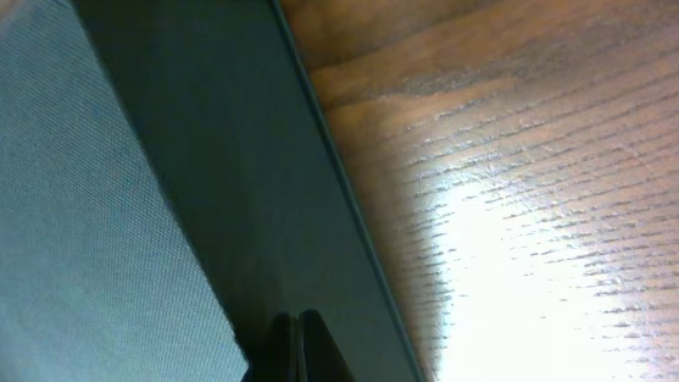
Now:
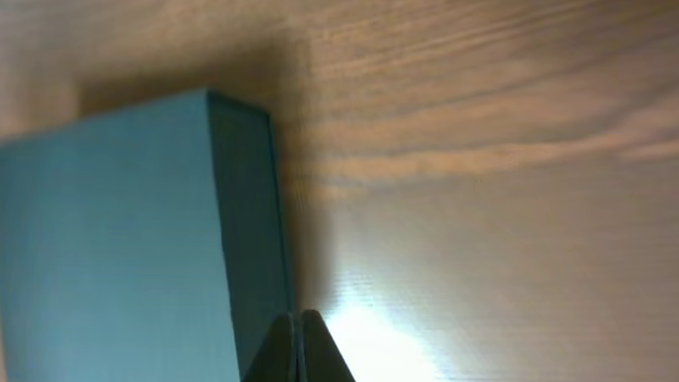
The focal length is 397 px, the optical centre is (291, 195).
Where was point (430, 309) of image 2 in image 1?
out of view
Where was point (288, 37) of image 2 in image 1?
out of view
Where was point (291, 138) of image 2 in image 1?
[314, 22]
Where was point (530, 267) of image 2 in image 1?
out of view
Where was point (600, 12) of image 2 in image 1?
out of view
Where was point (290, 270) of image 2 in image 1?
[383, 265]
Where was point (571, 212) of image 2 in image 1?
out of view
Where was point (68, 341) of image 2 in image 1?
out of view
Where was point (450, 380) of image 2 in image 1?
out of view
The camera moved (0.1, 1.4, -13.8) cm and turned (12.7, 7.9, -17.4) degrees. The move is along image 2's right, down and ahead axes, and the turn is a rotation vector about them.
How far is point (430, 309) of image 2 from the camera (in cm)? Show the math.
Match in image 1: out of view, so can't triangulate
Depth by eye ≈ 25.4 cm
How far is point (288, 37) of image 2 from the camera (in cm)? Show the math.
Match in image 1: out of view, so can't triangulate
Depth by eye ≈ 28.3 cm
